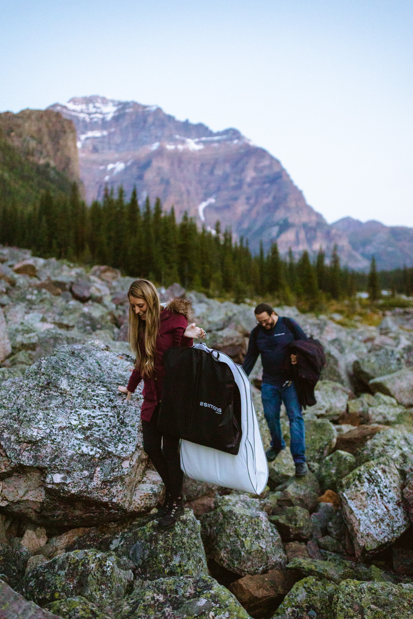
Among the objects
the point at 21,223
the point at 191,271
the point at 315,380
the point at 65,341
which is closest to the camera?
the point at 315,380

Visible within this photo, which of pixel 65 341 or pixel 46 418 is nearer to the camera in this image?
pixel 46 418

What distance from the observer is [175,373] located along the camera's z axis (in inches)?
140

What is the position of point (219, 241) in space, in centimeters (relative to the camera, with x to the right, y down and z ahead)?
(258, -1363, 7756)

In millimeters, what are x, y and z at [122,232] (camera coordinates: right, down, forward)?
(-12346, -11286, 57031)

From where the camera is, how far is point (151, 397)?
3.78 metres

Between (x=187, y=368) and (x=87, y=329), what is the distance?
828cm

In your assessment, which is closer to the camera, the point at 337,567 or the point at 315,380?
the point at 337,567

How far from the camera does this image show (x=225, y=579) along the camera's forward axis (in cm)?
386

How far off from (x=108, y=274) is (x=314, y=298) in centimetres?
3229

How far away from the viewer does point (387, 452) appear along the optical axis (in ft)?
15.5

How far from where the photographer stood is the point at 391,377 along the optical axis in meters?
9.42

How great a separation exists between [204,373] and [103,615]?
6.19ft

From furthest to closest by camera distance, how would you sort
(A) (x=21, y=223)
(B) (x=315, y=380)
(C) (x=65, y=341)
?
1. (A) (x=21, y=223)
2. (C) (x=65, y=341)
3. (B) (x=315, y=380)

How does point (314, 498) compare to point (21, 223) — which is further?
point (21, 223)

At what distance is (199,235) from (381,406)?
64906mm

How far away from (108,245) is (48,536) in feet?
183

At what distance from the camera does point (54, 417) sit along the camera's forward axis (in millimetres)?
3895

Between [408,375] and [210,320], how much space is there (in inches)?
302

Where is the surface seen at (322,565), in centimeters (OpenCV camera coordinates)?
(109, 240, 364)

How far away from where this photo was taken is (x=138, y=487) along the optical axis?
4.04 meters

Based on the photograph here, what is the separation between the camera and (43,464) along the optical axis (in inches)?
142

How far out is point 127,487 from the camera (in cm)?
380
